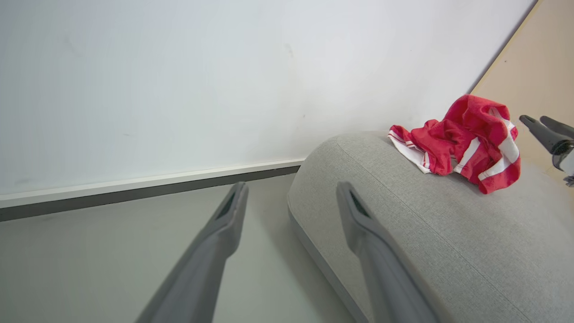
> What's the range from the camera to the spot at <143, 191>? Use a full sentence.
Relative to the camera, the spot at <143, 191> sits at a depth of 58.4cm.
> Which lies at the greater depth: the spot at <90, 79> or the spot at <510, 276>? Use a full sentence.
Given the spot at <90, 79> and the spot at <510, 276>, the farther one from the lens is the spot at <90, 79>.
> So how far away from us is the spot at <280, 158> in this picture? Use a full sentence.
The range from the camera to the spot at <280, 158> is 81.7cm.
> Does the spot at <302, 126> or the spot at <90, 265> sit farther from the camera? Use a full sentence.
Out of the spot at <302, 126> and the spot at <90, 265>, the one further from the camera is the spot at <302, 126>.
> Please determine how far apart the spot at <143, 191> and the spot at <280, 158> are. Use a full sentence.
The straight-line distance between the spot at <143, 191> and the spot at <280, 158> is 44.7cm.
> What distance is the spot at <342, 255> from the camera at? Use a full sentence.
Judging by eye, the spot at <342, 255> is 45.4cm from the camera.
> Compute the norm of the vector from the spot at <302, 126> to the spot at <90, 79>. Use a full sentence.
Between the spot at <302, 126> and the spot at <90, 79>, the distance is 56.1cm.
